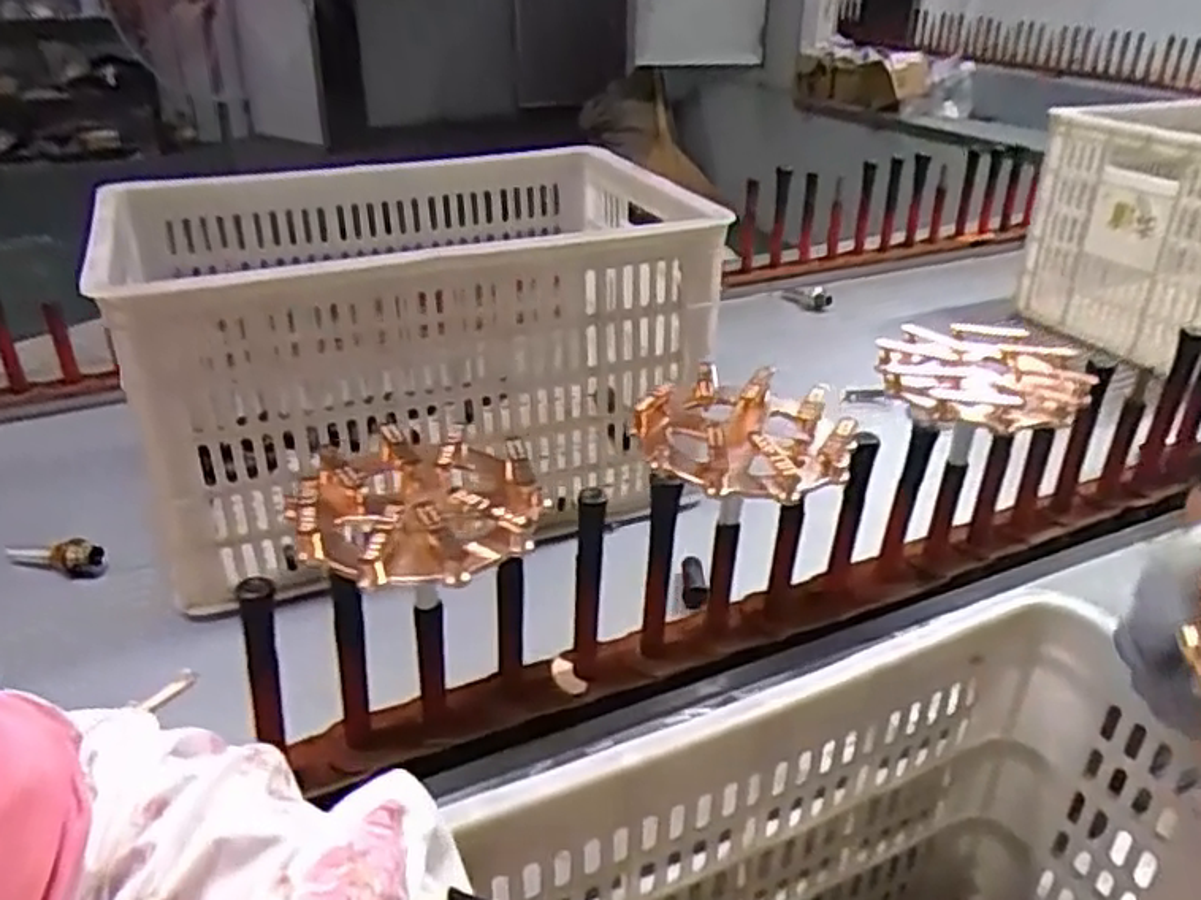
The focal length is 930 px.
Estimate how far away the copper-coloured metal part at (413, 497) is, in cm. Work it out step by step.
Endpoints: (285, 510), (542, 501)
True size ~ 13.9 cm
Size in the image = sqrt((542 - 285)**2 + (510 - 501)**2) = 257 px
Depth = focal length * true size / size in the image = 930 * 13.9 / 257 = 50.3 cm
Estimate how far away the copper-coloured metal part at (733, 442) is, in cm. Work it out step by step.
Endpoints: (633, 422), (856, 444)
True size ~ 14.1 cm
Size in the image = sqrt((856 - 633)**2 + (444 - 422)**2) = 224 px
Depth = focal length * true size / size in the image = 930 * 14.1 / 224 = 58.5 cm
